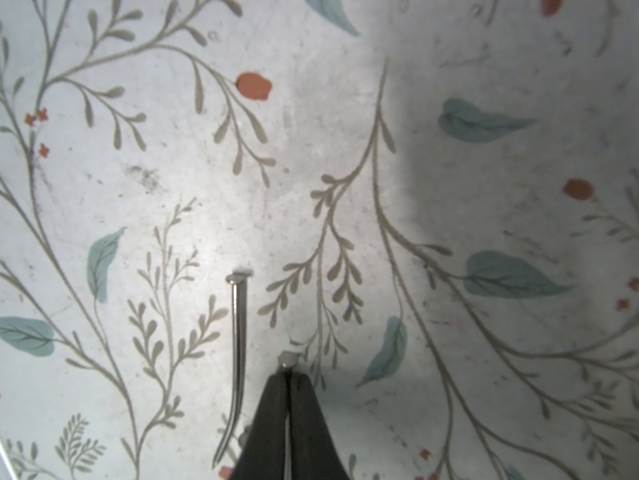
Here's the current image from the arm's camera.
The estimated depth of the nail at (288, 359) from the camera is 94mm.
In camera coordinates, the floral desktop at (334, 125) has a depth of 82mm.
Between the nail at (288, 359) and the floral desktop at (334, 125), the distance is 74mm.
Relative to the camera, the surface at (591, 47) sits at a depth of 80mm.
